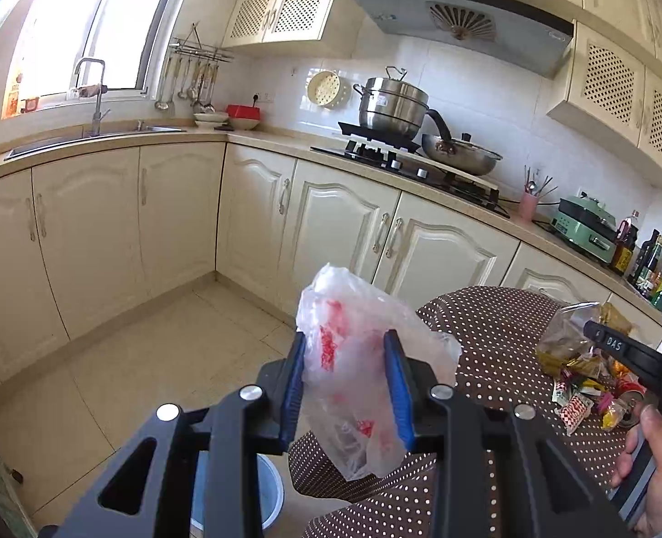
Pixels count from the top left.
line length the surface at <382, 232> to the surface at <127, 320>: 112.4 cm
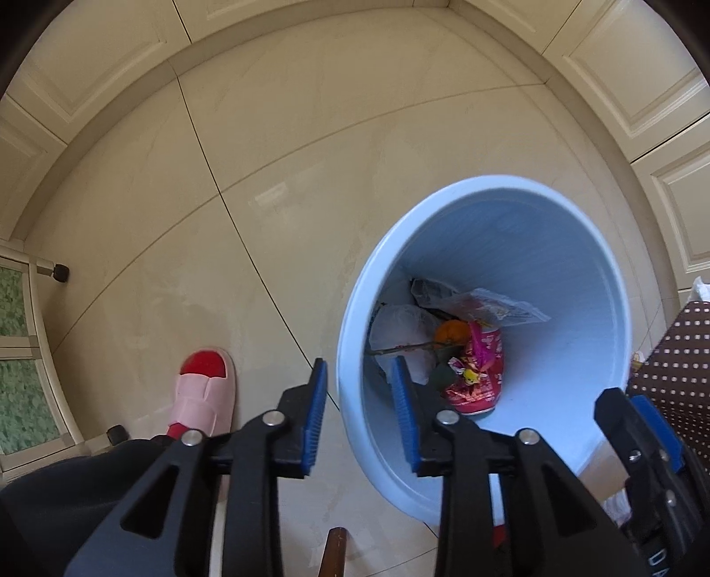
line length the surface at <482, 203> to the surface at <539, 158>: 49.7 cm
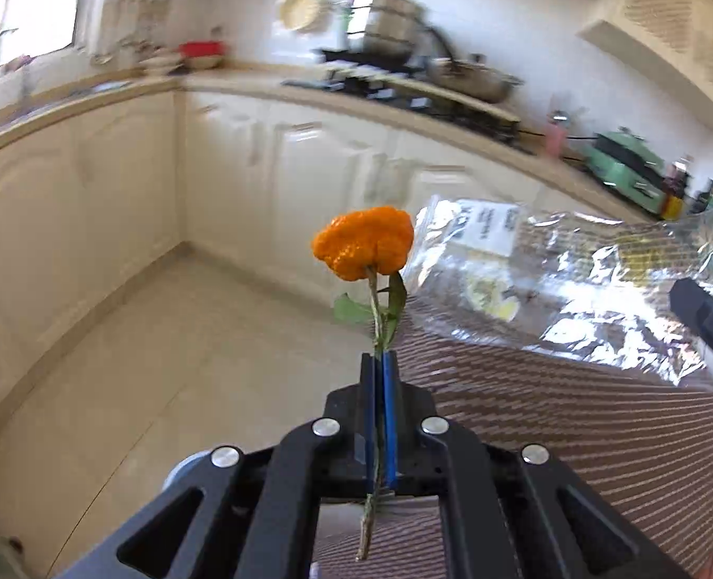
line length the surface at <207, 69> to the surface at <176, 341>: 127.6 cm
